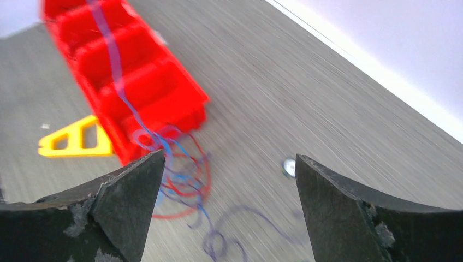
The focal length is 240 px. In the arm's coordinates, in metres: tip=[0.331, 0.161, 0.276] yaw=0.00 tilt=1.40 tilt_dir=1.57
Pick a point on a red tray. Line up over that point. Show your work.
Red tray: pixel (166, 95)
Spot straight below the gripper: (231, 223)
Gap right in the picture ≈ -0.137 m
Gap up in the picture ≈ 0.249 m
Picture right, in the arm's axes = (cos(yaw), sin(yaw)) = (cos(0.00), sin(0.00)) = (1.000, 0.000)
Picture up, in the arm's axes = (-sin(yaw), cos(yaw)) = (0.000, 1.000)
Move = gap right × picture right + gap up × picture up = -0.137 × (1.000, 0.000) + 0.249 × (0.000, 1.000) = (-0.137, 0.249) m
Target = tip + move = (0.331, 0.161) + (-0.137, 0.249) = (0.194, 0.410) m
Length of the move = √((-0.137)² + 0.249²) = 0.284 m
Lined up before the move (within 0.02 m)? 0.284 ≥ 0.02, so no
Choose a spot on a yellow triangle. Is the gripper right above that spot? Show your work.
Yellow triangle: pixel (71, 133)
Spot straight below the gripper: (231, 223)
Gap right in the picture ≈ -0.301 m
Gap up in the picture ≈ 0.155 m
Picture right, in the arm's axes = (cos(yaw), sin(yaw)) = (cos(0.00), sin(0.00)) = (1.000, 0.000)
Picture up, in the arm's axes = (-sin(yaw), cos(yaw)) = (0.000, 1.000)
Move = gap right × picture right + gap up × picture up = -0.301 × (1.000, 0.000) + 0.155 × (0.000, 1.000) = (-0.301, 0.155) m
Target = tip + move = (0.331, 0.161) + (-0.301, 0.155) = (0.030, 0.316) m
Length of the move = √((-0.301)² + 0.155²) = 0.339 m
Lined up (within 0.02 m)? 0.339 ≥ 0.02, so no
